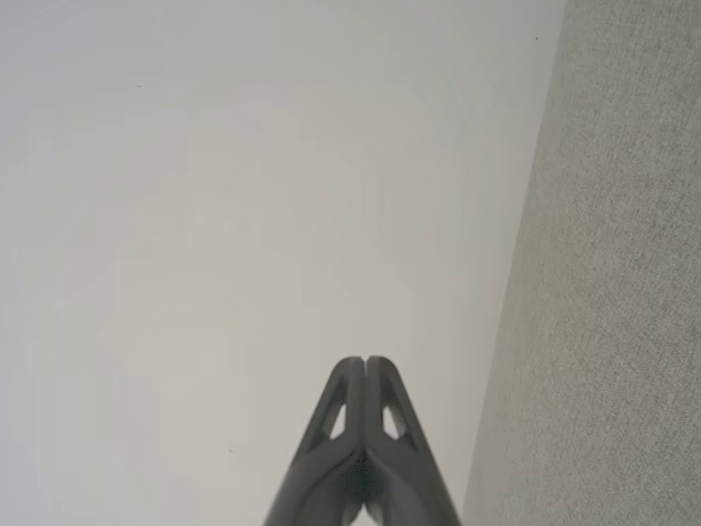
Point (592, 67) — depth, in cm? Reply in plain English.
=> The z-distance from the camera to point (592, 67) is 28 cm.
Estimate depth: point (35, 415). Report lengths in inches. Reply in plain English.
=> The camera is separated from point (35, 415) by 25 in.
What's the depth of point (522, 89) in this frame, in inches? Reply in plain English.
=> The camera sees point (522, 89) at a depth of 22 in.
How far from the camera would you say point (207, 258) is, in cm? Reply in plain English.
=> The estimated depth of point (207, 258) from the camera is 58 cm.
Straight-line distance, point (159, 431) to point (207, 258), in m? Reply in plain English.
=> distance from point (159, 431) to point (207, 258) is roughly 0.25 m
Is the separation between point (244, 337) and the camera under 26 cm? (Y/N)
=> N
